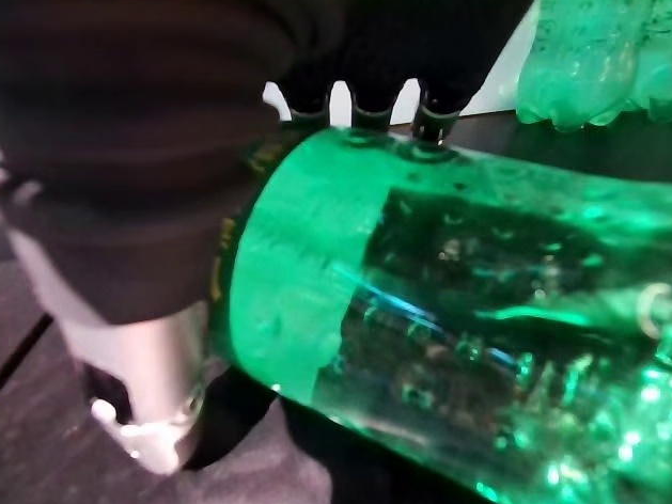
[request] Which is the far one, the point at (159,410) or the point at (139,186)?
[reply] point at (159,410)
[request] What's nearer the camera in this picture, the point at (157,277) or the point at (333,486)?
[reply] point at (157,277)
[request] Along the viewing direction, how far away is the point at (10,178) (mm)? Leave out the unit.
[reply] 46
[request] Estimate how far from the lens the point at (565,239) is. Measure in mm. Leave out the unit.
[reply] 65
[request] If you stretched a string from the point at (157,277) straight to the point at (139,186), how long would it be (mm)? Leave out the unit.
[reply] 16
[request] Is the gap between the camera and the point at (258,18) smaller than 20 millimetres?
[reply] no
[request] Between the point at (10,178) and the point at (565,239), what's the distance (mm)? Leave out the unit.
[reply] 91
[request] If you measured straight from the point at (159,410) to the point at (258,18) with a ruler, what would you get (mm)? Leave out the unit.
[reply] 76
